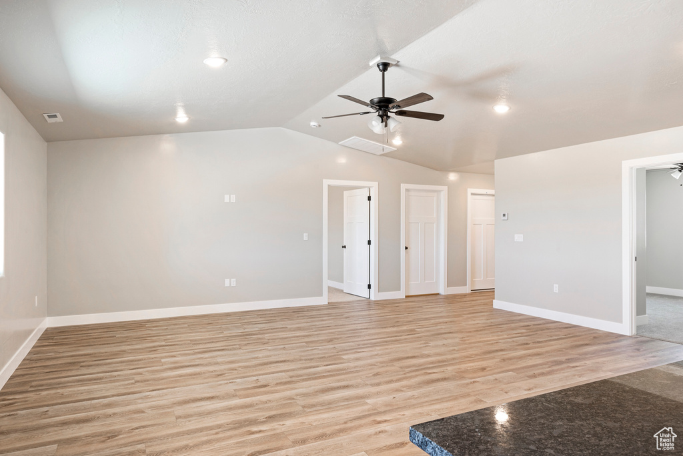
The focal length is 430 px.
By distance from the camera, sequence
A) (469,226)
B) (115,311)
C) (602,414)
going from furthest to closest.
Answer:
(469,226) > (115,311) > (602,414)

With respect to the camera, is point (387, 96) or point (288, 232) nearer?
point (387, 96)

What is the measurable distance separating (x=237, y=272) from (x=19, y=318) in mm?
3023

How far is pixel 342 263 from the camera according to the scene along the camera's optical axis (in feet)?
30.6

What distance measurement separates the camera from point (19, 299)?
4.36 meters

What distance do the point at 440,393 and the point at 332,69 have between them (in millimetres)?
3123

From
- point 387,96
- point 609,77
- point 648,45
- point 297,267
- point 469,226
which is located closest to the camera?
point 648,45

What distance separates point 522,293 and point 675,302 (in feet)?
10.8

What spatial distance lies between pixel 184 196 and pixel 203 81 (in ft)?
9.31

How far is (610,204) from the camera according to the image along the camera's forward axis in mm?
5523

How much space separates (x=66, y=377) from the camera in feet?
12.5

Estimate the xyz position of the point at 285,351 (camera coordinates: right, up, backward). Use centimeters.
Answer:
(-61, -134, -463)

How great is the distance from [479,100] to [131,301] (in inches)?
216

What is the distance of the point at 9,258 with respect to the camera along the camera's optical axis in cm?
399

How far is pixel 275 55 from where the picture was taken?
368 cm

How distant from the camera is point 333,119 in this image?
20.1 ft

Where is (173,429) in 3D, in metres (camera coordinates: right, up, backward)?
(-1.10, -1.32, -2.80)

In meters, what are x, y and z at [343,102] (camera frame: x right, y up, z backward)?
(0.02, 1.57, -5.30)

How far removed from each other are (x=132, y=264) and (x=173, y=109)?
2563mm

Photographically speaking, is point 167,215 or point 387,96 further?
point 167,215

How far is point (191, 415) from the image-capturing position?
302cm

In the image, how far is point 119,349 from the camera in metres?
4.73
